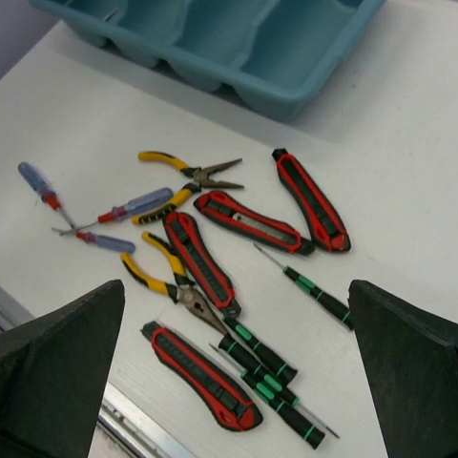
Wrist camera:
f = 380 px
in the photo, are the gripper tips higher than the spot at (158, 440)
Yes.
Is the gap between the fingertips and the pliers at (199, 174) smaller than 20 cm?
no
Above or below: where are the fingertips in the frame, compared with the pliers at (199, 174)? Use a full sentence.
The fingertips appear below the pliers at (199, 174) in the frame.
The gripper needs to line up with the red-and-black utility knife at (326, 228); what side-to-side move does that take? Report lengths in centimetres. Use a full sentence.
Laterally, the red-and-black utility knife at (326, 228) lies away from the gripper tips by 10.1 cm to the right.
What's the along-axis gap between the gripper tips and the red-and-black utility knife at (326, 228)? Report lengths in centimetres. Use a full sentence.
The red-and-black utility knife at (326, 228) lies ahead of the gripper tips, along the gripper axis, by 19.9 cm.
